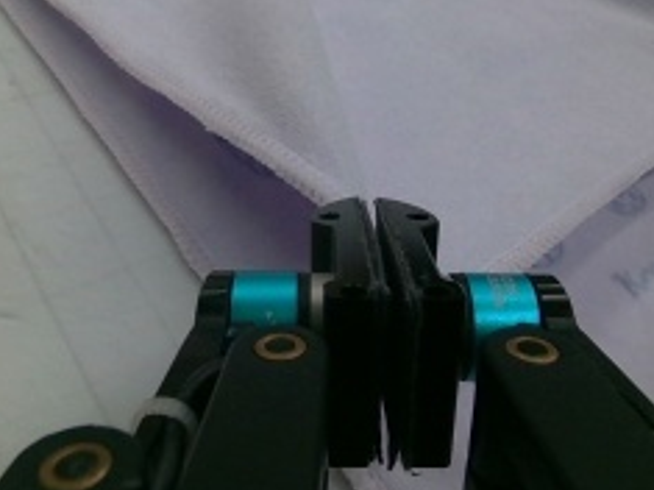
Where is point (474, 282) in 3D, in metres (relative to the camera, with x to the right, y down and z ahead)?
(0.021, 0.005, 0.086)

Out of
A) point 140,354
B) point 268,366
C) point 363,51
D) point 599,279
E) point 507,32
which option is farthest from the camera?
point 507,32

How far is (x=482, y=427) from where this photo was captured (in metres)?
0.074

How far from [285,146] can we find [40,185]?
6.6 centimetres

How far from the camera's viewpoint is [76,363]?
129mm

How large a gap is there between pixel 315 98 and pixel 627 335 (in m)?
0.112

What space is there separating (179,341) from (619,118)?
0.191 meters

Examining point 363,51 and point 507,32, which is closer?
point 363,51

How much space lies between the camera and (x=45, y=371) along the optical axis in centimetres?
12.6

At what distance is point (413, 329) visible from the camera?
80 millimetres

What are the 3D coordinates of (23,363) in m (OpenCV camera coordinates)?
(-0.064, 0.025, 0.126)

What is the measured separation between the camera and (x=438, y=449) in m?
0.084

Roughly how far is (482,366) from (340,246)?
0.091 ft

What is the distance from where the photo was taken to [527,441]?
6.2cm

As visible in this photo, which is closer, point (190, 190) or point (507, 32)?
point (190, 190)

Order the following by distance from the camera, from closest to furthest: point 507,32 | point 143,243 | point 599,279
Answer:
point 143,243, point 599,279, point 507,32

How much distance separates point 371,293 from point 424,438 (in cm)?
2.1

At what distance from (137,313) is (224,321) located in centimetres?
6.6

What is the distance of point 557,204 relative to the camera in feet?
0.642

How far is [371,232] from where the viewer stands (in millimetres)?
100

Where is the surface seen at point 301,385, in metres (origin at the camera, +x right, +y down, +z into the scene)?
(-0.003, 0.015, 0.066)

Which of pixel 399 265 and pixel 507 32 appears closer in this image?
pixel 399 265

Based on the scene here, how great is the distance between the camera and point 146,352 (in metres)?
0.135
